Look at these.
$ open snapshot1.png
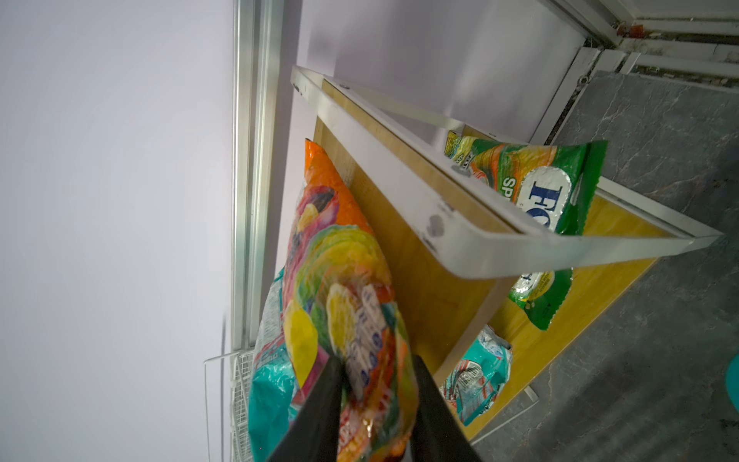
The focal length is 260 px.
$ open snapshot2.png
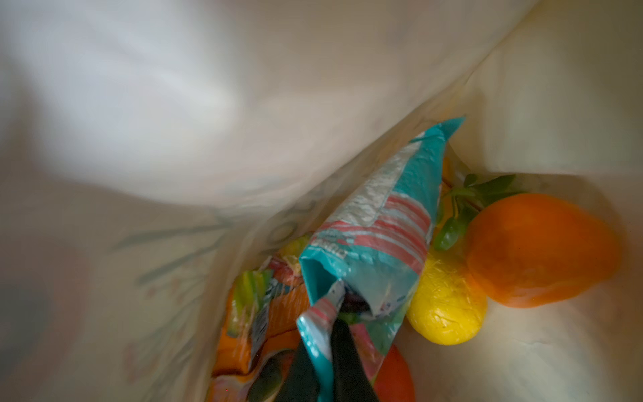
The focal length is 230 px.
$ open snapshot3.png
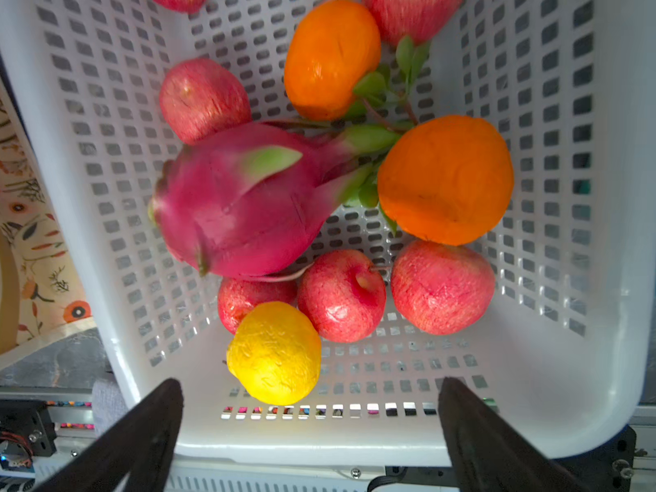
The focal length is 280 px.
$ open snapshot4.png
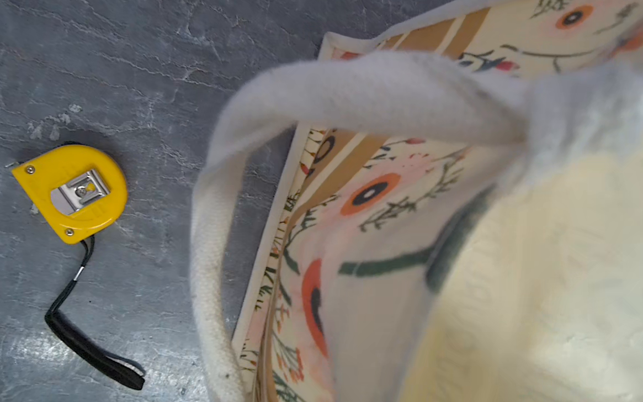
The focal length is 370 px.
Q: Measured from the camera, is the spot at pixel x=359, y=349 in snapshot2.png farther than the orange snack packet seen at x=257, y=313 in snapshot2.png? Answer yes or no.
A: no
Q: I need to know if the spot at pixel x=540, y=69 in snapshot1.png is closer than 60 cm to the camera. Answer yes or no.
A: yes
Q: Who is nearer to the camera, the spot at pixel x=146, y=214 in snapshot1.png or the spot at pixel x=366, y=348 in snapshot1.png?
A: Measured from the camera, the closer of the spot at pixel x=146, y=214 in snapshot1.png and the spot at pixel x=366, y=348 in snapshot1.png is the spot at pixel x=366, y=348 in snapshot1.png.
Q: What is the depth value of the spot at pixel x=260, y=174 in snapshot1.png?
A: The spot at pixel x=260, y=174 in snapshot1.png lies at roughly 23 cm from the camera.
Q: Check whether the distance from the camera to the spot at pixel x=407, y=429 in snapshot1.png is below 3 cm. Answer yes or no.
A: no
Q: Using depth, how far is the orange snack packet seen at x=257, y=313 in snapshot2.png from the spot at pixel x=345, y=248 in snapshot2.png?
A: A straight line from the orange snack packet seen at x=257, y=313 in snapshot2.png to the spot at pixel x=345, y=248 in snapshot2.png would be 7 cm long.
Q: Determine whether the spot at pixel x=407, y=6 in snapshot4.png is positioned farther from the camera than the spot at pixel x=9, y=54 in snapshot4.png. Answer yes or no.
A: yes
